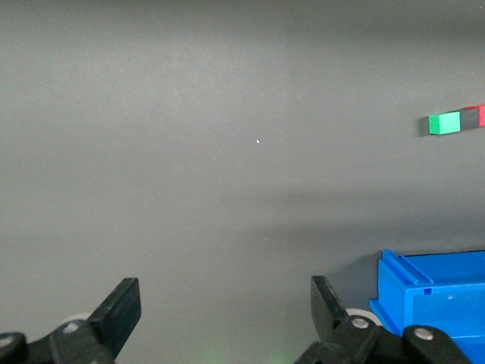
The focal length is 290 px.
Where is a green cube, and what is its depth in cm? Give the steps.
Position in the image: (443, 123)
Opposite edges: (443, 114), (446, 133)
Size in pixels = sqrt((446 - 443)^2 + (133 - 114)^2) = 19 px
Physical size: about 3.4 cm
Depth = focal length * physical size / size in pixels = 290 * 3.4 / 19 = 51.9 cm
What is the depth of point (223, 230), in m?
0.61
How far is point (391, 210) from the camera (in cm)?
59.7
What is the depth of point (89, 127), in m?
0.57
